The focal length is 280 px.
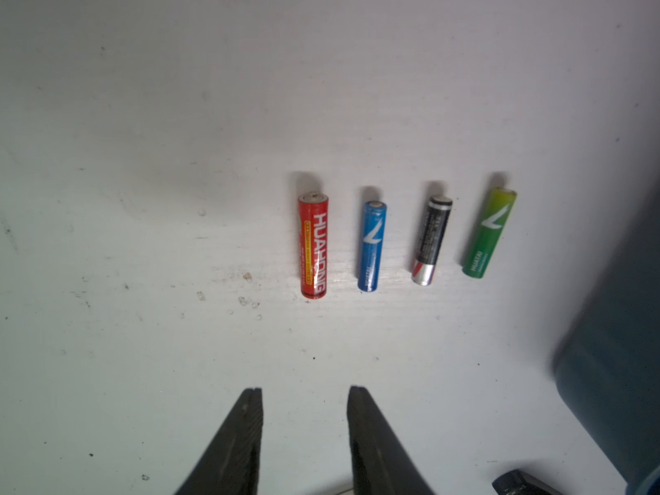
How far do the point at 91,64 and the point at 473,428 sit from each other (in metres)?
0.309

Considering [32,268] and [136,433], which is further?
[136,433]

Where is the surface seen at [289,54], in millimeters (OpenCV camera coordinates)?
(-15, -67, 102)

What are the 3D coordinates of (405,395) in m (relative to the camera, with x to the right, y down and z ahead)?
(0.052, 0.097, 0.200)

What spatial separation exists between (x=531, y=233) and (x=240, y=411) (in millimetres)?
157

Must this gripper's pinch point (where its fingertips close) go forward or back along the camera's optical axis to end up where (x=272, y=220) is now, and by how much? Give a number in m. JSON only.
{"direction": "forward", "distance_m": 0.034}

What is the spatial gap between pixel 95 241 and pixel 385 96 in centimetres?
14.3

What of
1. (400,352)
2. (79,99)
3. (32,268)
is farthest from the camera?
(400,352)

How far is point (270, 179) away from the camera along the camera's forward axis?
0.396ft

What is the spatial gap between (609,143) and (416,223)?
0.090m

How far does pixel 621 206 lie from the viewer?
0.151 meters

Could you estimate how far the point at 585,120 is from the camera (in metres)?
0.129

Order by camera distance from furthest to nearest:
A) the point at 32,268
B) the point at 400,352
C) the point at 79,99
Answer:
the point at 400,352, the point at 32,268, the point at 79,99

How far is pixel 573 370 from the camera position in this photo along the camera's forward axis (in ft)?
0.588

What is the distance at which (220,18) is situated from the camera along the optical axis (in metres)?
0.094

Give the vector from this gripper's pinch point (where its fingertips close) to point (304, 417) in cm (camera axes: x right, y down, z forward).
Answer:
(-1.1, 6.3, 10.2)

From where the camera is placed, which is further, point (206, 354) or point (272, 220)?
point (206, 354)

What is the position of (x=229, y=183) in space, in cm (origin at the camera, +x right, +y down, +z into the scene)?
(-4.5, -2.7, 11.9)

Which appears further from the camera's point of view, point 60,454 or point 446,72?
point 60,454

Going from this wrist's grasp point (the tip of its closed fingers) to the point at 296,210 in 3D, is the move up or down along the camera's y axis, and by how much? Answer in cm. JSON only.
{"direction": "up", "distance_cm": 6.5}

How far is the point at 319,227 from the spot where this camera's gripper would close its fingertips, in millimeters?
63

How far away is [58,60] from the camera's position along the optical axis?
0.091 meters

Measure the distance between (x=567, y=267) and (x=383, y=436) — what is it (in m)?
0.155

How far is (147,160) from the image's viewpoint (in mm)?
110

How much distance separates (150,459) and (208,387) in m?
0.089

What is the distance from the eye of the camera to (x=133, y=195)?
0.377 feet

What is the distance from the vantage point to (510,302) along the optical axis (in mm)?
172
